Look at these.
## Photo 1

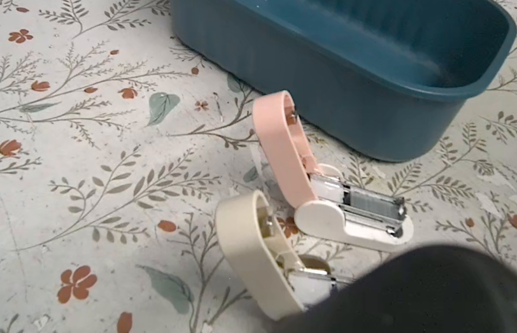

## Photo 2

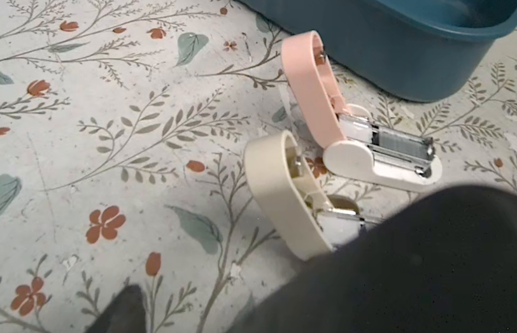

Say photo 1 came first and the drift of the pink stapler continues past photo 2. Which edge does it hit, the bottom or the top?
the top
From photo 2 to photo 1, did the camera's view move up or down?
up
